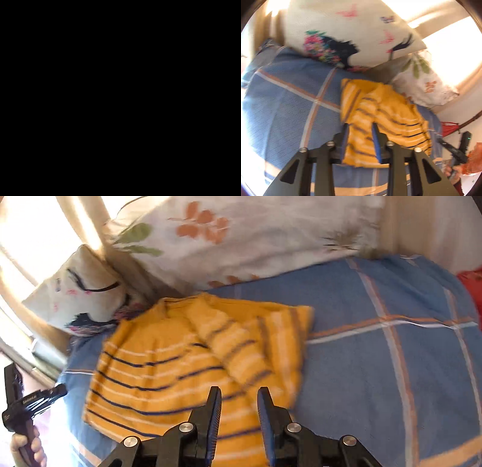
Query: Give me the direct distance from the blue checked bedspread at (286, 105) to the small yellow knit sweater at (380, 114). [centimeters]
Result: ~23.6 centimetres
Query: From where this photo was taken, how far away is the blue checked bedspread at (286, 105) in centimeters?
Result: ~15.1 centimetres
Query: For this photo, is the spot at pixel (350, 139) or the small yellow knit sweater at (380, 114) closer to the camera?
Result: the spot at pixel (350, 139)
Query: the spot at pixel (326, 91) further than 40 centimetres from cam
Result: no
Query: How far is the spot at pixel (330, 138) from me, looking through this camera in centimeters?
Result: ~17.7 centimetres
